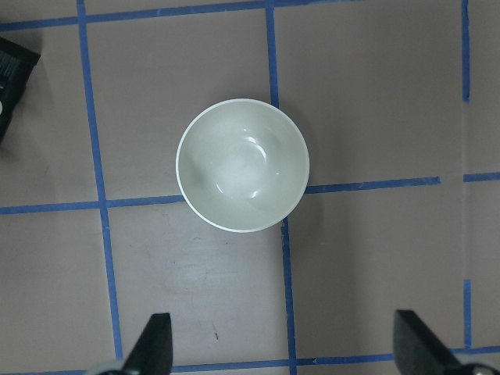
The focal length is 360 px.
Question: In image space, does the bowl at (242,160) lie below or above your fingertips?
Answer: above

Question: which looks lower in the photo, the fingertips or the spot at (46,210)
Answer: the fingertips

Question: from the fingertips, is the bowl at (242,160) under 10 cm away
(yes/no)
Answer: no

